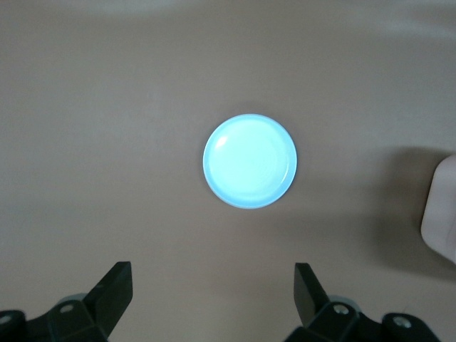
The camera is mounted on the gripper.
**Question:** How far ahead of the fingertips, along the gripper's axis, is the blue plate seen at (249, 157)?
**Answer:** 40.4 cm.

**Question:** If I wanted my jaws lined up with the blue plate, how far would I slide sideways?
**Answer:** Right: 4.9 cm.

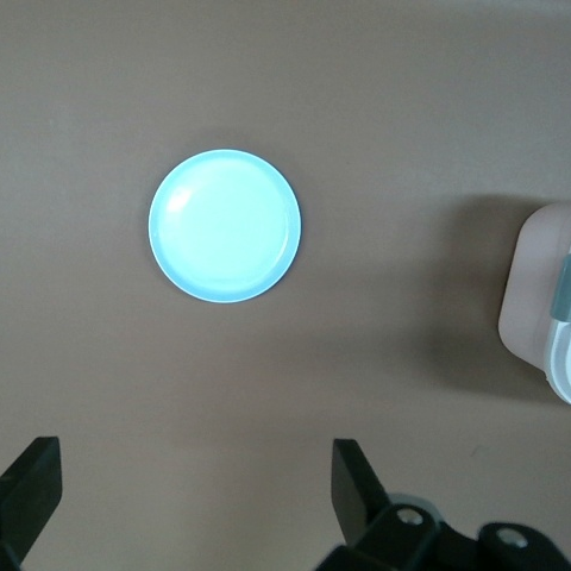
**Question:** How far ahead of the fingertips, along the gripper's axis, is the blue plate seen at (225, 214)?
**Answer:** 42.1 cm.

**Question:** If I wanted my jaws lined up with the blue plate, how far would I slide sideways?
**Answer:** Right: 1.0 cm.

